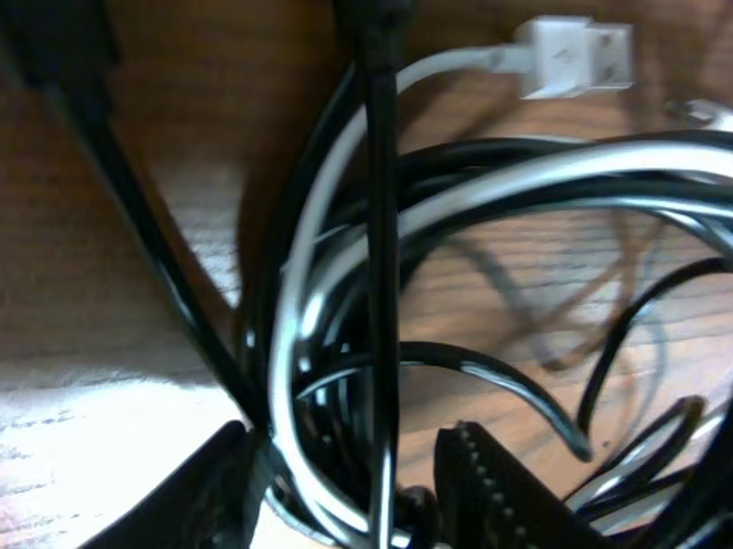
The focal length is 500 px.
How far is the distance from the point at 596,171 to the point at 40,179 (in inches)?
3.42

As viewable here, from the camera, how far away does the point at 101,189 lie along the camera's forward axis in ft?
0.255

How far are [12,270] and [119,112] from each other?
31 mm

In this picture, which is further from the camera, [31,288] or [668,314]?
[668,314]

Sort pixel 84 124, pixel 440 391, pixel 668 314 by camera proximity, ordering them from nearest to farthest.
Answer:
pixel 84 124, pixel 440 391, pixel 668 314

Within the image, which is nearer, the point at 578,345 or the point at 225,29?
the point at 225,29

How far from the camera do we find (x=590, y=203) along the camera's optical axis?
86 millimetres

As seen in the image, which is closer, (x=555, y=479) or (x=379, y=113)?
(x=379, y=113)

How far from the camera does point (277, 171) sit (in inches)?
3.50

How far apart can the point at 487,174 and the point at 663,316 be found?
120 mm

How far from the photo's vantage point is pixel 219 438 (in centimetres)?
8.3

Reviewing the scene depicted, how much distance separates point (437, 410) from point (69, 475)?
91mm

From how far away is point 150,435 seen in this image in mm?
103

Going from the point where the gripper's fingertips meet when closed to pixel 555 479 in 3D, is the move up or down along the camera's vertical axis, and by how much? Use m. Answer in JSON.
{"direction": "down", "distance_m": 0.044}

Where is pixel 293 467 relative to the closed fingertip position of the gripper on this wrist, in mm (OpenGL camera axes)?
(-11, -4, -1)

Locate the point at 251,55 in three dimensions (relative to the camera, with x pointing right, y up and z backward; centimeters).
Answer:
(-1.8, 3.5, -7.8)

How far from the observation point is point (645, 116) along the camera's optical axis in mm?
123

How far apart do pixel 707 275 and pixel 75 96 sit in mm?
186

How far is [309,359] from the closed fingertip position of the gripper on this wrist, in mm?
19

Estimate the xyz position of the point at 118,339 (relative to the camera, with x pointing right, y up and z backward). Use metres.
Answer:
(-0.046, -0.012, -0.090)

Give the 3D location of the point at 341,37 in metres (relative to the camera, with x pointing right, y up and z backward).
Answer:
(-0.004, 0.040, -0.083)

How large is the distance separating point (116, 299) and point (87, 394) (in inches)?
0.83

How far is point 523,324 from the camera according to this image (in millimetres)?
139

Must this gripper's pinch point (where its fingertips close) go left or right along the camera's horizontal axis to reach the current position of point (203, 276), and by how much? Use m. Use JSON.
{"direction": "left", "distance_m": 0.027}

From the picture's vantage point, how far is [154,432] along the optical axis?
103 mm

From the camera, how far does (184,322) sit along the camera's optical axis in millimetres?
90

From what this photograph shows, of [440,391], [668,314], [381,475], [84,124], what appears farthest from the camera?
[668,314]
